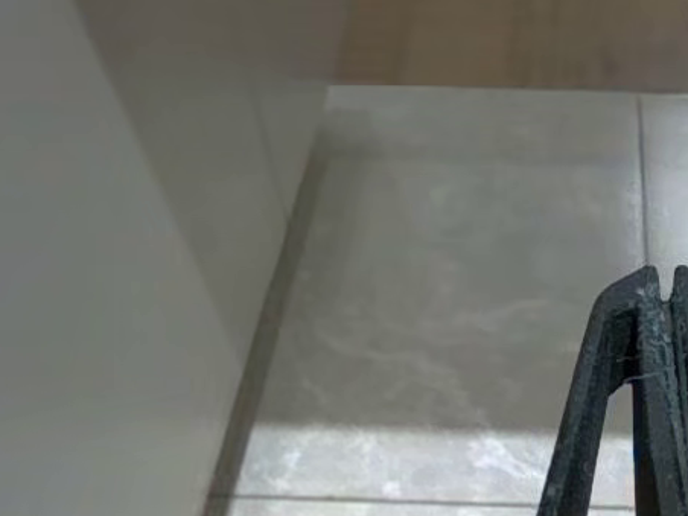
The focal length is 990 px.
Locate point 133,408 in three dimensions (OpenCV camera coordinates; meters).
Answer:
(-0.131, 0.098, 0.678)

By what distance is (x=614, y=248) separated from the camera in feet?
3.500

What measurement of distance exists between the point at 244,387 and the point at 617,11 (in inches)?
31.40

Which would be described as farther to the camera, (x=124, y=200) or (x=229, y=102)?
(x=229, y=102)

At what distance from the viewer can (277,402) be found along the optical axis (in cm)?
98.9

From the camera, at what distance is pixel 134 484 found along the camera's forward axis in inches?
26.66

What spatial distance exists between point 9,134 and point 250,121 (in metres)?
0.371

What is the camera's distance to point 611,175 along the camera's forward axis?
1.154m

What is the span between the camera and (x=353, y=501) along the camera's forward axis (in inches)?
35.15

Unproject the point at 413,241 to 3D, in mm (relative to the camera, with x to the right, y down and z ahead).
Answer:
(78, -18, 1120)

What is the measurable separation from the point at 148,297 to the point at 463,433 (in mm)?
352

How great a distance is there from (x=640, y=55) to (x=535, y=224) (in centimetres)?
37.9

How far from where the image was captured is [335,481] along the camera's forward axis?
912mm

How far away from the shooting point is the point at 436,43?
1.406m

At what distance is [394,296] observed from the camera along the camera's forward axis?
3.488 feet

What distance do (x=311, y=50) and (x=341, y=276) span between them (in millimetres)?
234

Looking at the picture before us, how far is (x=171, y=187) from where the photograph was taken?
0.738 m

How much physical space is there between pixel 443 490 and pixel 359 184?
1.438ft

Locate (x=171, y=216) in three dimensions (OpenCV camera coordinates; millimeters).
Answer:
(-114, -26, 738)
